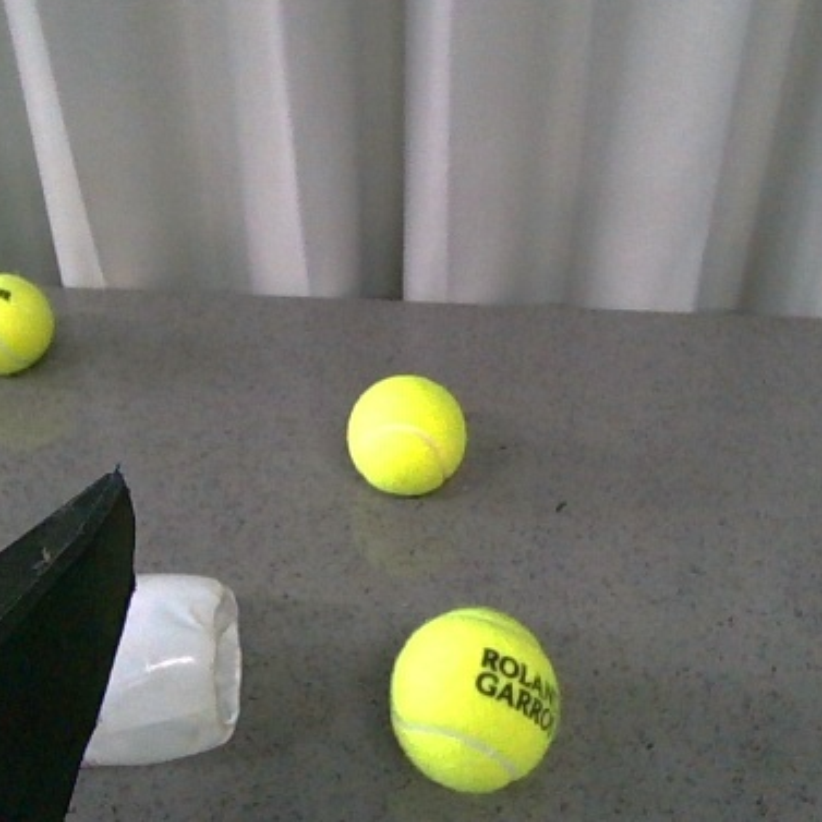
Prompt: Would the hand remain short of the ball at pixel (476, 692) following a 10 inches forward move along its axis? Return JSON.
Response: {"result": false}

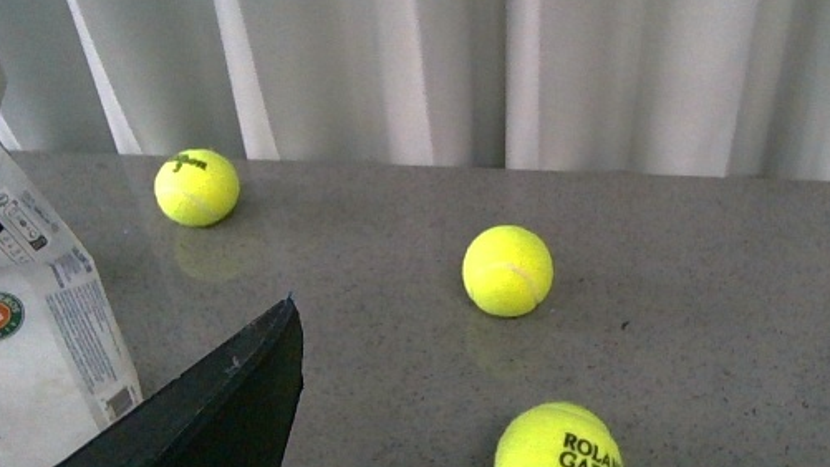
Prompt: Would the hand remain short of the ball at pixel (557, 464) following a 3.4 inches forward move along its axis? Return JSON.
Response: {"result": true}

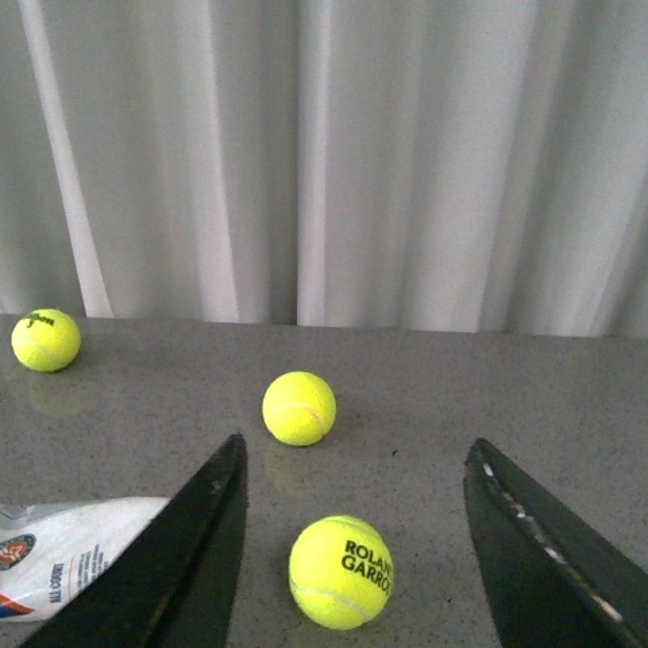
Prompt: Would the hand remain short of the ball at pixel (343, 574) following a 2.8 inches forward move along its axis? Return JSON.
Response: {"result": true}

